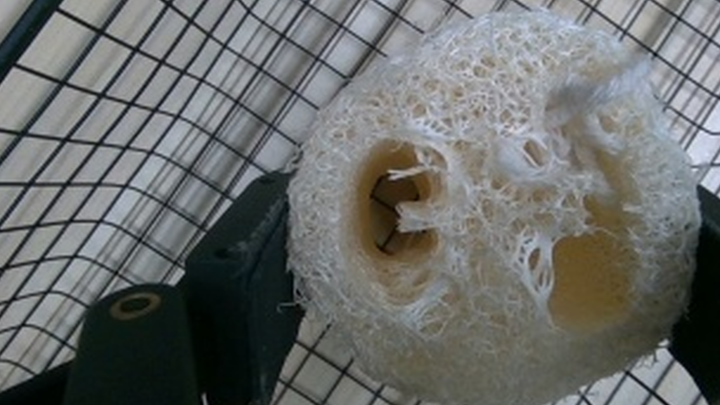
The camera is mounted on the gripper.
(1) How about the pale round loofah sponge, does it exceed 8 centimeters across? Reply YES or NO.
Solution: NO
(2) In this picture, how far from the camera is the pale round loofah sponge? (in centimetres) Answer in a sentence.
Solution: The estimated depth of the pale round loofah sponge from the camera is 7.4 centimeters.
